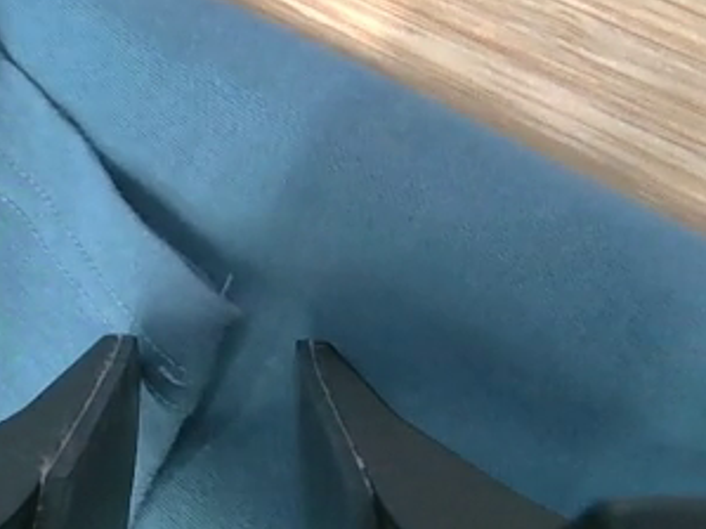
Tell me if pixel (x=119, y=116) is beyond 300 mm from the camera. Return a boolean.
false
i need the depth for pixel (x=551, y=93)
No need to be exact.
137 mm
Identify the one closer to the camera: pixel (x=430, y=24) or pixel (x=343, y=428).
pixel (x=343, y=428)
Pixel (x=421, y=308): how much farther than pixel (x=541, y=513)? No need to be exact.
59 mm
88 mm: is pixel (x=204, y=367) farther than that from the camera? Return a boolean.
true
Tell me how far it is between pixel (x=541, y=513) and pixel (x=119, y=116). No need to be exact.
102 mm
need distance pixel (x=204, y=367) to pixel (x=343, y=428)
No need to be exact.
55 mm
